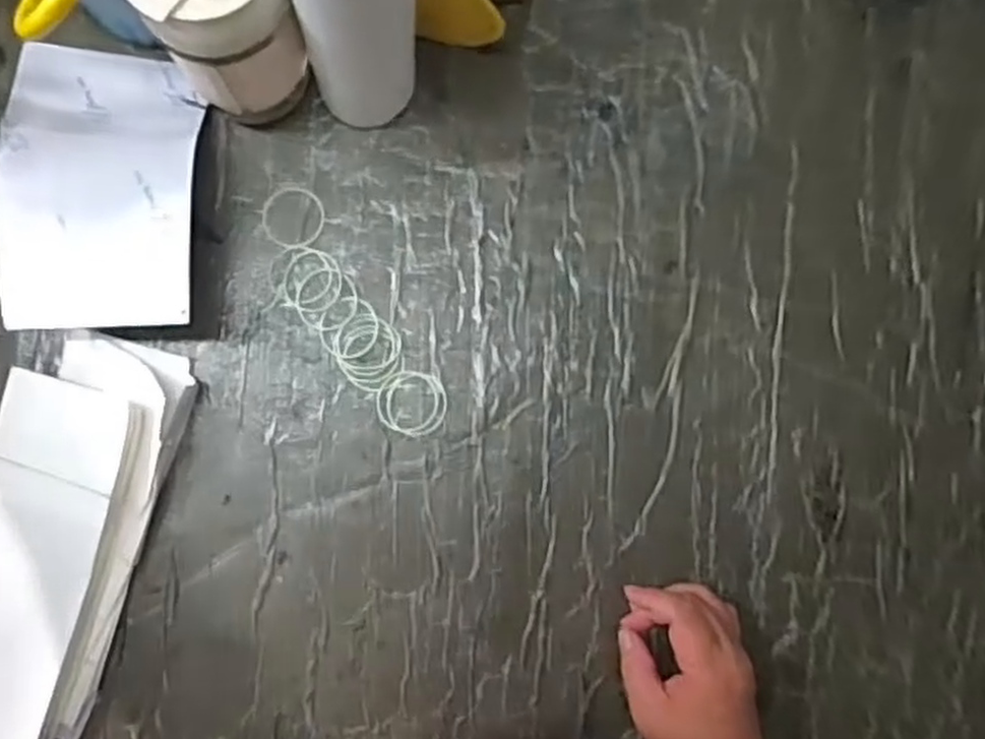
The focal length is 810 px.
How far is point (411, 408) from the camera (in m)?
0.547
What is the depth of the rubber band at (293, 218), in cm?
55.2
